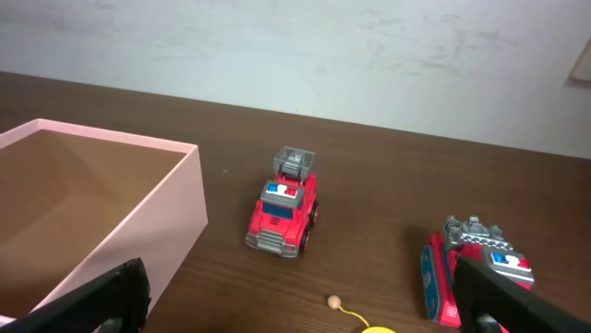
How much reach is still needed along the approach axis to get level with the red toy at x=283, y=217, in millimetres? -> around 179 millimetres
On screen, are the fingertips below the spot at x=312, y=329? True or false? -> false
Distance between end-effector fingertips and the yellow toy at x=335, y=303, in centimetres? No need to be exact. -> around 20 centimetres
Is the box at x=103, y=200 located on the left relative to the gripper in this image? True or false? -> true
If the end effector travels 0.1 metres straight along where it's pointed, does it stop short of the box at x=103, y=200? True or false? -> true
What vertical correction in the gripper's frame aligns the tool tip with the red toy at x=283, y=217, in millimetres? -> down by 101 millimetres
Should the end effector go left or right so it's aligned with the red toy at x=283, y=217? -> left
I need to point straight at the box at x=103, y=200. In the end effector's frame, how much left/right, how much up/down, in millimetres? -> left by 228 millimetres, then down by 115 millimetres
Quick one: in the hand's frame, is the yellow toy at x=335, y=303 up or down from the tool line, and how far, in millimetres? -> down by 153 millimetres
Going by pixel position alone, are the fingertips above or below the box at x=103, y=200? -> below
